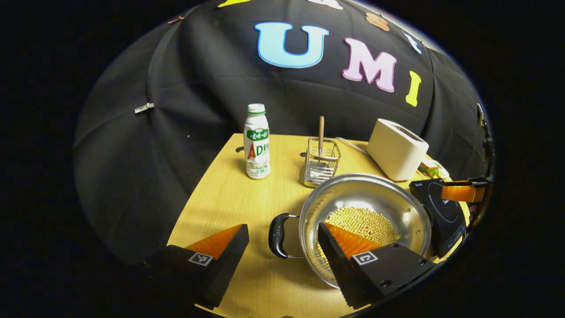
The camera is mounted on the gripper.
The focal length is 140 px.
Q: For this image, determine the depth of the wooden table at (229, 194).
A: 30 centimeters
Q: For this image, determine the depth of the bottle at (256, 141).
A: 29 centimeters
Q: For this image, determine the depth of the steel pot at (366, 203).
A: 27 centimeters
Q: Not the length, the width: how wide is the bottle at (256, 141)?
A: 5 centimeters
